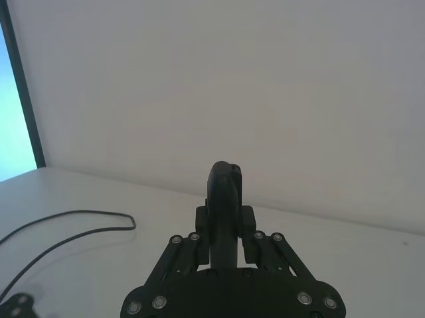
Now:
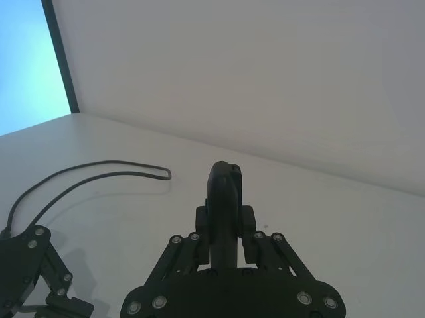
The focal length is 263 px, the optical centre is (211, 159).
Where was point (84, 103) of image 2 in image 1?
[50, 155]
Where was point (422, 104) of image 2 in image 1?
[346, 148]
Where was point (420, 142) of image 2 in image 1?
[350, 178]
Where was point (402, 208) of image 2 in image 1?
[343, 235]
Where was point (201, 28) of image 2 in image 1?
[165, 90]
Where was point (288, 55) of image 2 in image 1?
[240, 113]
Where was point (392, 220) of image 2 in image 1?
[336, 246]
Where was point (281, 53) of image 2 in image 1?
[234, 111]
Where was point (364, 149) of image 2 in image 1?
[309, 187]
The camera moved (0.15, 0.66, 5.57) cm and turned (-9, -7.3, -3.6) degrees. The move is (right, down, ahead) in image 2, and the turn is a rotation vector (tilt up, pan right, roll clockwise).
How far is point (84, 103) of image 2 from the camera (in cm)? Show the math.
Match in image 1: (50, 155)
Lens distortion: small
Without the rotation = (50, 155) rotated by (9, 7.3, 3.6) degrees = (92, 106)
Disparity in x = 92 − 84 = 8 px, too small to triangulate
Estimated depth ≈ 81.1 cm
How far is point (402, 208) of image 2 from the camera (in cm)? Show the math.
Match in image 1: (343, 235)
Lens distortion: small
Without the rotation = (343, 235) rotated by (9, 7.3, 3.6) degrees = (378, 205)
Disparity in x = 378 − 402 = -24 px
Pixels from centre = 378 − 211 = 167 px
Depth = (focal length × move right − pixels from centre × move ahead) / disparity = (263 × 0.15 − 167 × 5.57) / (-24) = (39.45 − 930.19) / (-24) = -890.74 / (-24) = 37.1 cm
